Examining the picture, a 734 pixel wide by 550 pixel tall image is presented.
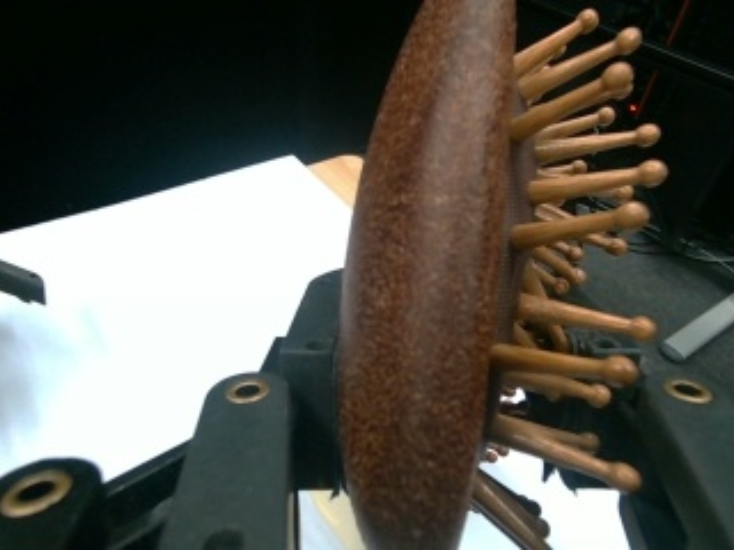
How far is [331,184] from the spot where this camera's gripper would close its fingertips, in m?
0.58

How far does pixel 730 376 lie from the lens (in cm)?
131.8

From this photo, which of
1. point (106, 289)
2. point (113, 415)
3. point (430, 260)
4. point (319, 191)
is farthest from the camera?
point (319, 191)

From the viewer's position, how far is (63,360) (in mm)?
424

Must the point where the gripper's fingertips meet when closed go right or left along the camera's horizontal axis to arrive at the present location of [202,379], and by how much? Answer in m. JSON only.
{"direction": "left", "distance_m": 0.150}

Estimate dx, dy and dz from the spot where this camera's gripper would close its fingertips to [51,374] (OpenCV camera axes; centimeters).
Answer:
(-26.9, 7.4, 30.2)

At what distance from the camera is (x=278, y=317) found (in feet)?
1.55

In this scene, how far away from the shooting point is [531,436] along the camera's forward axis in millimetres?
73

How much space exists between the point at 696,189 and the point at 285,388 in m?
1.69

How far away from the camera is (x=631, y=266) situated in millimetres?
1617

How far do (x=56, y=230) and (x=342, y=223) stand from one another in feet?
0.99

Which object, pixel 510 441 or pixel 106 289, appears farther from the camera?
pixel 106 289

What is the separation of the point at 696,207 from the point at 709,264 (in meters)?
0.35

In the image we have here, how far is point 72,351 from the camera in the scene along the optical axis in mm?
431

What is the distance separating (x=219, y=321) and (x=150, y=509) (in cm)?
41.3

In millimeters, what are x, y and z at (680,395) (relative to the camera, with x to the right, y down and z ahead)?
(44, 17, 67)

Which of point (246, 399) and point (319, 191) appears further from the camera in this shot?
point (319, 191)

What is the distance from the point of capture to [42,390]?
0.40 meters

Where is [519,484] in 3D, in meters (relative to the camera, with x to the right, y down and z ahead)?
(0.115, 0.157, 0.367)

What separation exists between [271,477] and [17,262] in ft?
1.82

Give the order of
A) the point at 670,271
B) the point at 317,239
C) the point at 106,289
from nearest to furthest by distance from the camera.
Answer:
the point at 106,289 → the point at 317,239 → the point at 670,271

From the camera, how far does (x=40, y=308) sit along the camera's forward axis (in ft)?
1.52

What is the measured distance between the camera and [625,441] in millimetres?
73

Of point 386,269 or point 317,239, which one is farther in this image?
point 317,239

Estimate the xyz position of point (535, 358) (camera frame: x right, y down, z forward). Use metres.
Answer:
(0.023, 0.011, 0.066)

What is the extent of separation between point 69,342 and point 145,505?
1.427ft

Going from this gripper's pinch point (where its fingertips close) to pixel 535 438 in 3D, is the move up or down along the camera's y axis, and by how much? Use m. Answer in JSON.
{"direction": "down", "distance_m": 0.018}
